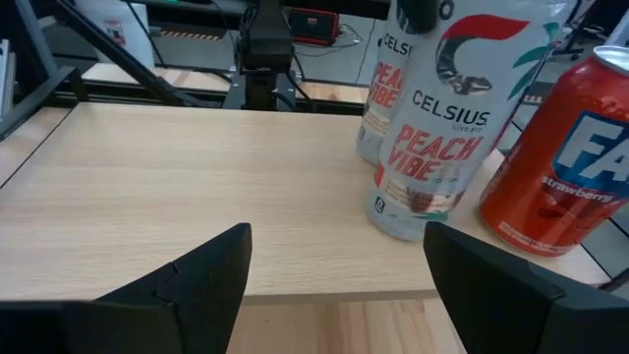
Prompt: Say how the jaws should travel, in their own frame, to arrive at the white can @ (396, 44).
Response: right 4.4 cm / up 6.5 cm / forward 12.5 cm

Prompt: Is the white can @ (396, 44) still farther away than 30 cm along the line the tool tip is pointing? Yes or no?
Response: no

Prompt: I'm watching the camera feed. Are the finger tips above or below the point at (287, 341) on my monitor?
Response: above

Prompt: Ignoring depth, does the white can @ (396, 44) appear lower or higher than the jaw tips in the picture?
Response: higher

